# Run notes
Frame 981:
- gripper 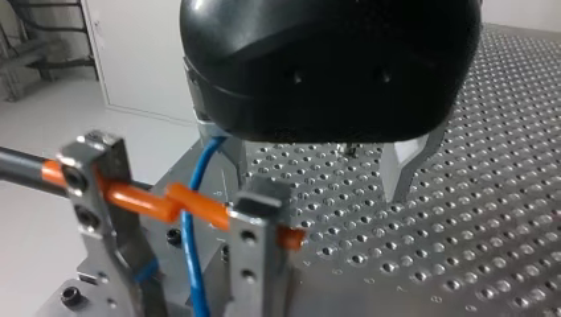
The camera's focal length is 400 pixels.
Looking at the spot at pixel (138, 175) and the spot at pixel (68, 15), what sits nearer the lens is the spot at pixel (138, 175).
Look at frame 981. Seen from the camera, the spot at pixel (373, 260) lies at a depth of 26.8 centimeters.
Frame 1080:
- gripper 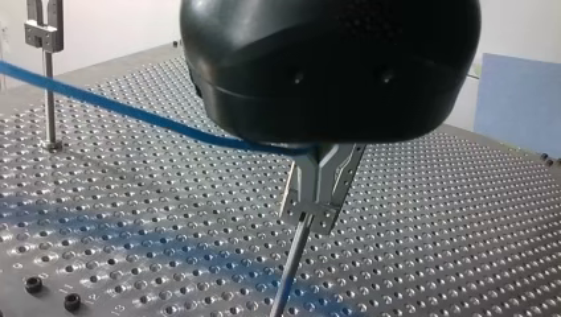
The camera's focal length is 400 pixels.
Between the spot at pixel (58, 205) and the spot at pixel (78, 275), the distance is 8.6 centimeters.
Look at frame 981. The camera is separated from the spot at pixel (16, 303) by 103.6 centimeters.
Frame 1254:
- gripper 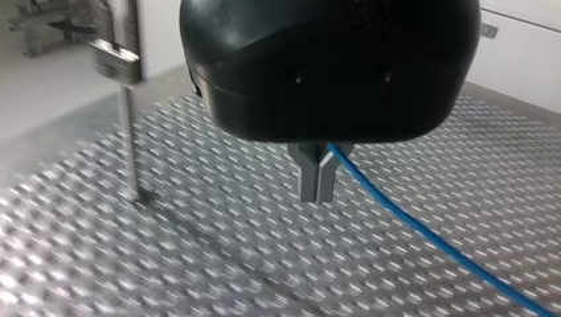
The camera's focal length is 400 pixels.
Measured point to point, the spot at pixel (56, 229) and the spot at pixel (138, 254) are 6.4 centimeters apart.
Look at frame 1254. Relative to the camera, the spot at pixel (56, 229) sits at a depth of 29.2 centimeters.
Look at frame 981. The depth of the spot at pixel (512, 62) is 57.4 centimeters.
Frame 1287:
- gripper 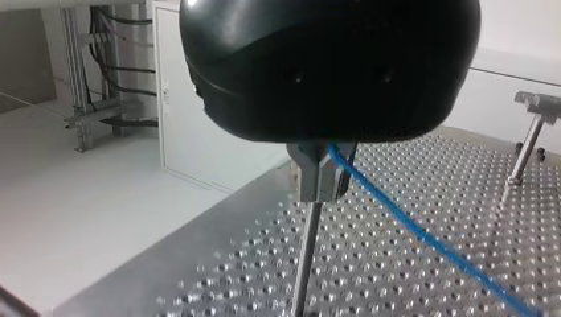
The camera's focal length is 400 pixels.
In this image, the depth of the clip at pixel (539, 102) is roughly 43.0 centimeters.
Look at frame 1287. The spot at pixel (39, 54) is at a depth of 225.2 centimeters.
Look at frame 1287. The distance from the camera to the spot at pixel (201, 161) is 167.7 centimeters.
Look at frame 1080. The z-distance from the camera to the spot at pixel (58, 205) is 34.9 centimeters.
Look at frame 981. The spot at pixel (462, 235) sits 29.2 centimeters from the camera.
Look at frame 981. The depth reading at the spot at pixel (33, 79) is 189.5 centimeters.
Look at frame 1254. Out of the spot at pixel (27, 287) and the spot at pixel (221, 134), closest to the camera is the spot at pixel (27, 287).
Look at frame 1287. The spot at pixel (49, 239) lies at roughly 136.6 centimeters from the camera.
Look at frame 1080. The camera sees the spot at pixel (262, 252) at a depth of 35.6 centimeters.
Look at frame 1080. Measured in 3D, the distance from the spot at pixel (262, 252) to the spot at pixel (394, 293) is 12.2 centimeters.
